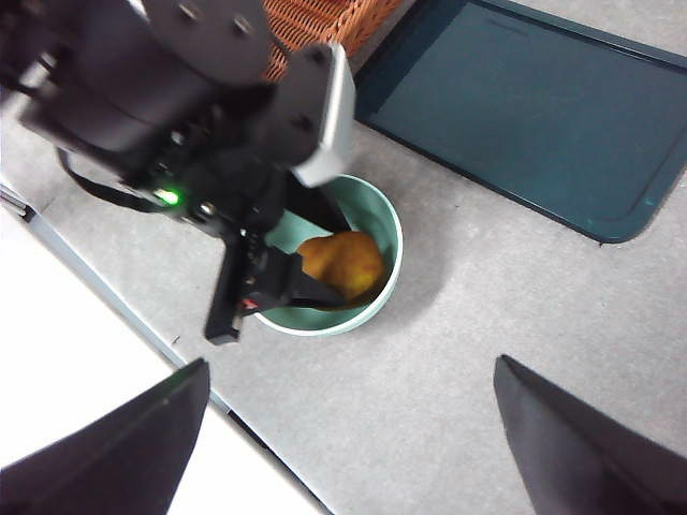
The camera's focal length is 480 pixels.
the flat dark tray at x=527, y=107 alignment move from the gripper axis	Right 14cm; up 4cm.
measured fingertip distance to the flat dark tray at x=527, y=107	33cm.
